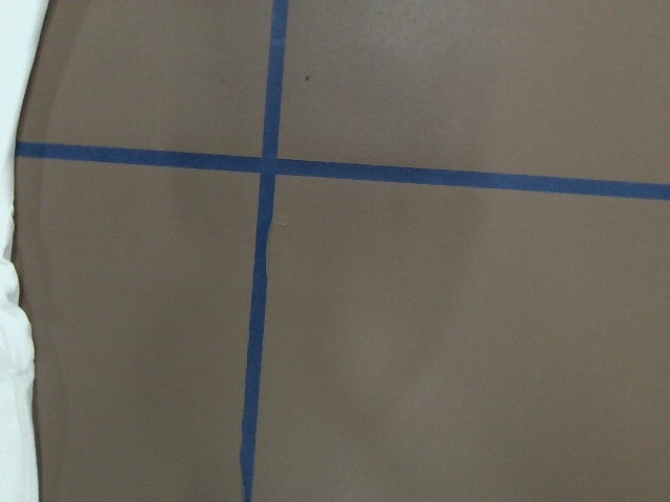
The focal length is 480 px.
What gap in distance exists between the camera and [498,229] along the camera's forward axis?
1.018ft

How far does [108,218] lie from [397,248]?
0.19 meters

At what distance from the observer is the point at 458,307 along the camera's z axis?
31.3 centimetres

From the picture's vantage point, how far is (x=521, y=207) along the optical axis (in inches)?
12.19

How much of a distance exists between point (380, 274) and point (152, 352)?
15.8 cm

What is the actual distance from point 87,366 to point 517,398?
11.12 inches

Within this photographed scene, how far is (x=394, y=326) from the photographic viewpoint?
0.31 metres

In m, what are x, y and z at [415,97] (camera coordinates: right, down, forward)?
(0.050, -0.097, 0.309)

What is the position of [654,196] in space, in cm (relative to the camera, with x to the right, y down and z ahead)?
(20.3, -3.4, 30.8)

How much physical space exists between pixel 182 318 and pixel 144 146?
114mm

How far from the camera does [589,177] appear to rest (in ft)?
1.01

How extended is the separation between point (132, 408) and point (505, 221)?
0.893 ft

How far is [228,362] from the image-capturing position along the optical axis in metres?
0.32

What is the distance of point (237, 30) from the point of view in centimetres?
30.9

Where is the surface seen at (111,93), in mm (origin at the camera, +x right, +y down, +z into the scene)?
(-145, -101, 313)

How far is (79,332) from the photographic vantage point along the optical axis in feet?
1.04

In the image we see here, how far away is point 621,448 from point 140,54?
0.40 metres

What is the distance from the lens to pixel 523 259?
31.1 centimetres
